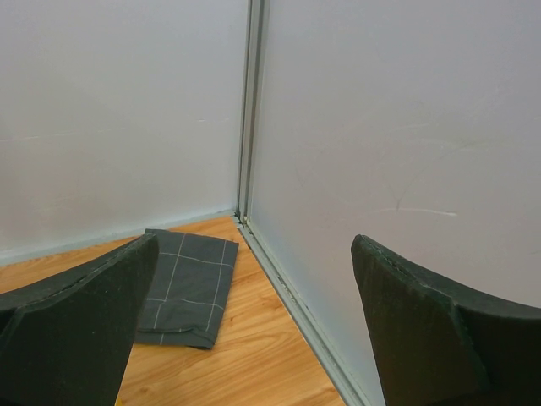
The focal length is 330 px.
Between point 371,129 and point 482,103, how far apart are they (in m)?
0.140

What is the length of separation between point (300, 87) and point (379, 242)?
0.277 metres

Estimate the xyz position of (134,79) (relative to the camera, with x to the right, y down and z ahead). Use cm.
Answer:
(-23.5, -21.4, 57.7)

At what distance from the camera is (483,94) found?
28.5cm

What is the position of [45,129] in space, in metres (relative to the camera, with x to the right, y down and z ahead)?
(-0.382, -0.122, 0.557)

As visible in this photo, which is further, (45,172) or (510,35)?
(45,172)

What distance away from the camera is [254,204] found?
0.813 meters

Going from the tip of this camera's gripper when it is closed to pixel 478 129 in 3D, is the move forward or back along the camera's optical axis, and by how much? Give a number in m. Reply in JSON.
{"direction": "forward", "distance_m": 0.145}

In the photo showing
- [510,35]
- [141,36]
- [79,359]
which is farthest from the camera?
[141,36]

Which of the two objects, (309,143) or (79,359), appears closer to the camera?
(79,359)

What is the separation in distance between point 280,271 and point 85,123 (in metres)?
0.476

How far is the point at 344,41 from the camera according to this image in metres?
0.427

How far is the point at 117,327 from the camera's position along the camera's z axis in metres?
0.112

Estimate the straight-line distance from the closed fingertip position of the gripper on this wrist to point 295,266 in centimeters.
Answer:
54.2

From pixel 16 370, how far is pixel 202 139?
66.3 centimetres

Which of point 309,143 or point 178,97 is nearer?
point 309,143

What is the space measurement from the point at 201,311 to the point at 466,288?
520 millimetres

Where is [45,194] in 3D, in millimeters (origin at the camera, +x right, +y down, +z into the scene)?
(-424, -12, 618)

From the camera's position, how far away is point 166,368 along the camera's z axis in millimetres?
499

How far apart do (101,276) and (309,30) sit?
0.490 m

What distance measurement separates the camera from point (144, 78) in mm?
583

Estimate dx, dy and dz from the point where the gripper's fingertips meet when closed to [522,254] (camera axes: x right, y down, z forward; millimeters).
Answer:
(226, 26, 131)

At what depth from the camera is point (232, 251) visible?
683 millimetres

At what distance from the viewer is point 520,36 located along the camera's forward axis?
0.833 ft

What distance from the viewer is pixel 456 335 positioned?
6.9cm

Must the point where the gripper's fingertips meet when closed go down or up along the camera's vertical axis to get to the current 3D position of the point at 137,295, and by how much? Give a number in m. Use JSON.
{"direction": "down", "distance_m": 0.018}

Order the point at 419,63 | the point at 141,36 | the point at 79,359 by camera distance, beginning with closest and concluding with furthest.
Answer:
1. the point at 79,359
2. the point at 419,63
3. the point at 141,36
